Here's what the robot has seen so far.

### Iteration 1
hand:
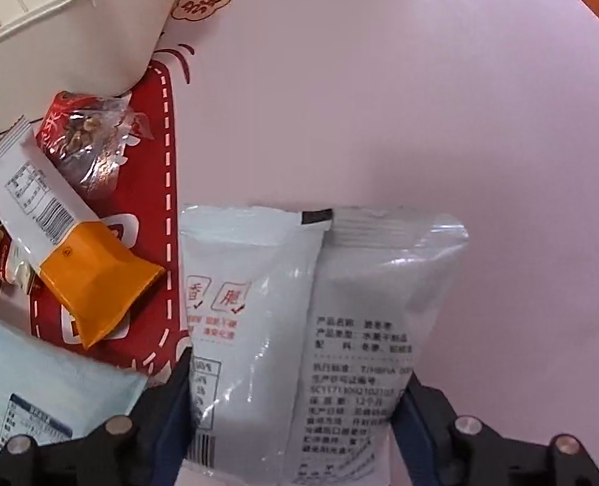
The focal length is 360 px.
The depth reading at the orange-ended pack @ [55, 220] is 0.133m.

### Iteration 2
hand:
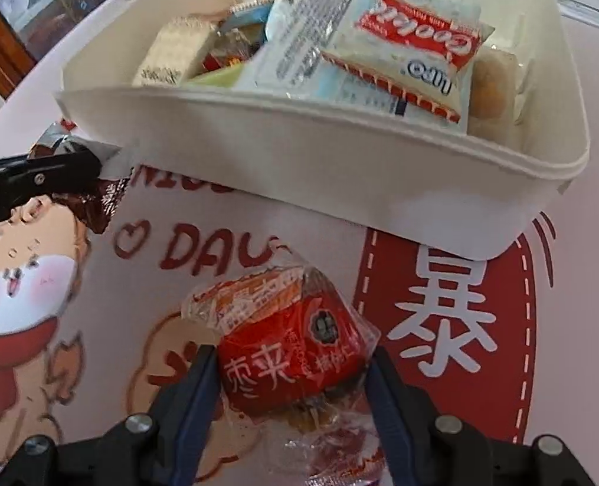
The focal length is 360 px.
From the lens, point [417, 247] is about 0.178m away.
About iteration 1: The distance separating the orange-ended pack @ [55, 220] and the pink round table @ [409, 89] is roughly 0.194m.
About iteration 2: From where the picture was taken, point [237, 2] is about 0.327m away.
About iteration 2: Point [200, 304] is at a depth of 0.119m.
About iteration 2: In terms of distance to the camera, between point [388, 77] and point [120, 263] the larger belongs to point [120, 263].
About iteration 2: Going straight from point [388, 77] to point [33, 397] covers 0.281m.
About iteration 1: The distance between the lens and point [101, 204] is 0.170m.
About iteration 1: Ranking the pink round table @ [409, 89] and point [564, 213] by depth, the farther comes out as the pink round table @ [409, 89].
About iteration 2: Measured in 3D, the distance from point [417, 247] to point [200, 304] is 0.113m.
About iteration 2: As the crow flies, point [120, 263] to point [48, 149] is 0.090m.
